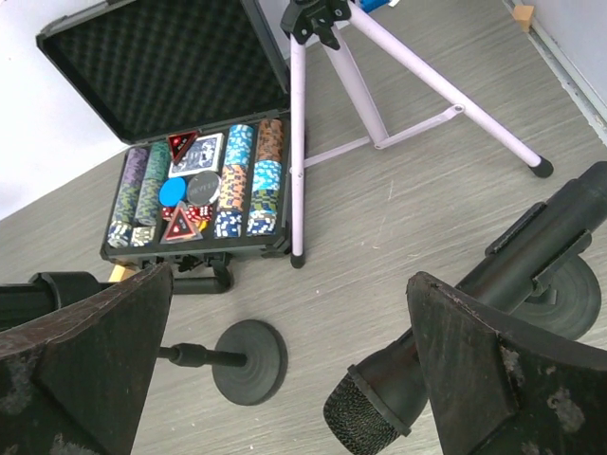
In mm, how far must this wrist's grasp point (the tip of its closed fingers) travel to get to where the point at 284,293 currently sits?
420

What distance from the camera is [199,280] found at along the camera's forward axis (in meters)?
0.596

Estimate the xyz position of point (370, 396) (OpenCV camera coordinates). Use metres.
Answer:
(0.037, 0.094, 0.227)

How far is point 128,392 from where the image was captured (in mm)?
111

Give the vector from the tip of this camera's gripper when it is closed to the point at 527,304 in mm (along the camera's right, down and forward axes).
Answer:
(239, 63, 278)

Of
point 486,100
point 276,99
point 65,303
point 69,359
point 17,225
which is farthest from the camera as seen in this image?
point 17,225

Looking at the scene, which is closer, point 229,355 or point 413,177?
point 229,355

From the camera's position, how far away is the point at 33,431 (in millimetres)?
71

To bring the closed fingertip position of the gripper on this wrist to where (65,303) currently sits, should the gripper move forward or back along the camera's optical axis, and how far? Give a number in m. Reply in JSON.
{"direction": "forward", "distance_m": 0.147}

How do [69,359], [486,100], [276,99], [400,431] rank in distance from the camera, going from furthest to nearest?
[276,99] → [486,100] → [400,431] → [69,359]

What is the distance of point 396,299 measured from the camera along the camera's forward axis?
1.639 feet

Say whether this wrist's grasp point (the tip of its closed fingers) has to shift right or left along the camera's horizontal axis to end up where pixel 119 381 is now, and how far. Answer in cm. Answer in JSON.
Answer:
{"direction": "left", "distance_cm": 4.2}

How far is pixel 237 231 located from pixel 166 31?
0.285m

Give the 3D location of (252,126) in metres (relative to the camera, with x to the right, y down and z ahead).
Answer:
(-0.076, -0.150, 0.609)

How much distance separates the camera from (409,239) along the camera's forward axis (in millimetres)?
517

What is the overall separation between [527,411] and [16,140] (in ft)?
2.972

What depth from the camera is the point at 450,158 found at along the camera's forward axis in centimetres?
53.0

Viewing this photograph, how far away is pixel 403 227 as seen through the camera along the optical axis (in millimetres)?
525

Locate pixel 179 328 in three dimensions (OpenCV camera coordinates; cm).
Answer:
(-18.7, 15.2, 61.3)

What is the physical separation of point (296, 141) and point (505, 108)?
289 mm

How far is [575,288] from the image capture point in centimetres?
41.4

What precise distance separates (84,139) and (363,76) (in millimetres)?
543

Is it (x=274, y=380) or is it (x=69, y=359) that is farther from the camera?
(x=274, y=380)

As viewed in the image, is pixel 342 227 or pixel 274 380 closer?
pixel 274 380

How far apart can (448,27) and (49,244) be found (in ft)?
2.675

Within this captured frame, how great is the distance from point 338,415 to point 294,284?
324 millimetres

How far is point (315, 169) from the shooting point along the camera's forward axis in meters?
0.608
